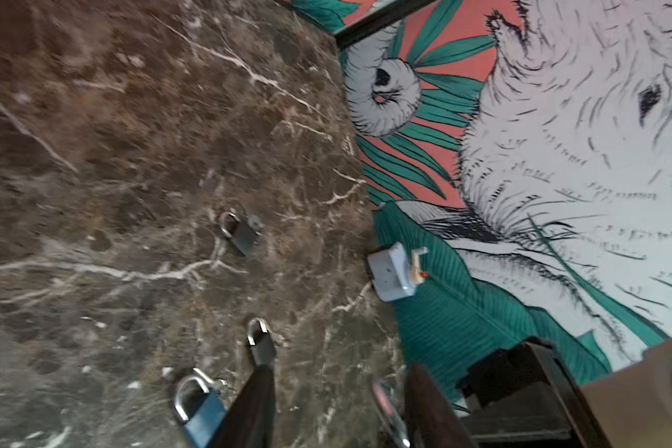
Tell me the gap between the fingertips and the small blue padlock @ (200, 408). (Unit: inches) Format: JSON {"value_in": 11.3}
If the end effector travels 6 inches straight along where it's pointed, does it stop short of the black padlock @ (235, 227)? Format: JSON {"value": true}
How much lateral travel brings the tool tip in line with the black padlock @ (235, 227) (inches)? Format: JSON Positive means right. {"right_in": -4.3}
